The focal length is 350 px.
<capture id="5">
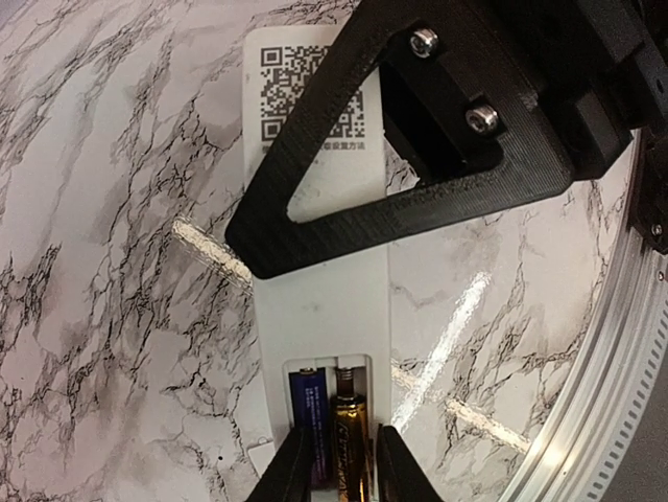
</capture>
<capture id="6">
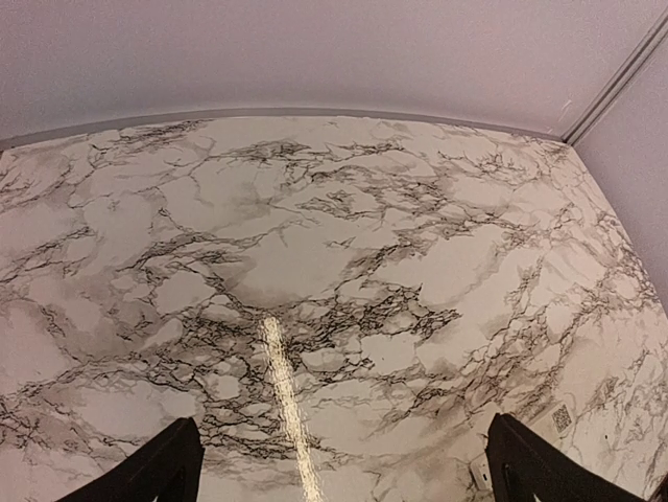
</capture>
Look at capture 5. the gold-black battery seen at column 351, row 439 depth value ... 3.5 inches
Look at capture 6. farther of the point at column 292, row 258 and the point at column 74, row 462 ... the point at column 292, row 258
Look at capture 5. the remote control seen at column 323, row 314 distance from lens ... 3.4 inches
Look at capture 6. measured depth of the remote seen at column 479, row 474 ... 11.4 inches
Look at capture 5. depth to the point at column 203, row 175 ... 8.8 inches
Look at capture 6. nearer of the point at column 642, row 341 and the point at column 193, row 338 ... the point at column 193, row 338
